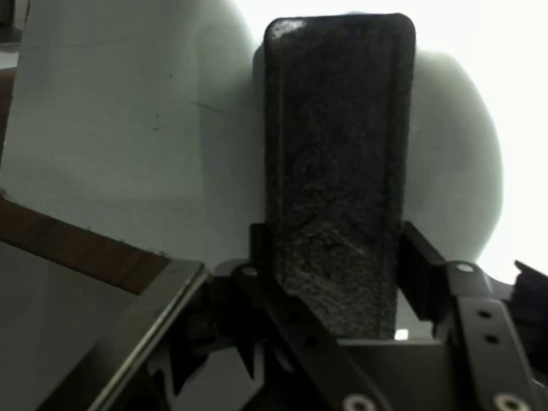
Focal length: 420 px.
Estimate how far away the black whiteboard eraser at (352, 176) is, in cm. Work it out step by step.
Physical span ≈ 5.0 cm
Opposite edges: (265, 176), (405, 176)
Apparent span = 405 − 265 = 140 px
Depth = focal length × physical span ÷ apparent span = 420 × 5.0 ÷ 140 = 15.0 cm
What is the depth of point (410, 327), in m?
0.171
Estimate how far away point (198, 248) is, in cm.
18.5
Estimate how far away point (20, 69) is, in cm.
18.7
